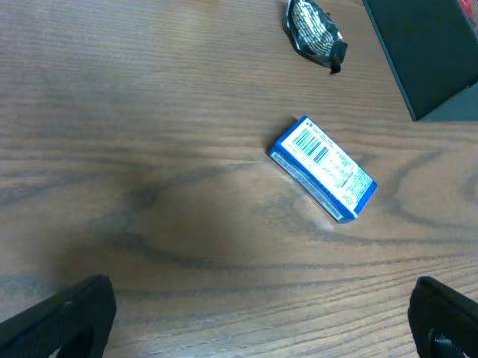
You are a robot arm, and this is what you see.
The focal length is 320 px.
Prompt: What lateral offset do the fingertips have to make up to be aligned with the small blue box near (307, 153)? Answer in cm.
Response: 3.4 to the right

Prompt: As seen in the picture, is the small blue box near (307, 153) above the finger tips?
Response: yes

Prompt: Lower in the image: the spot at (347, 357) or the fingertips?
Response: the spot at (347, 357)

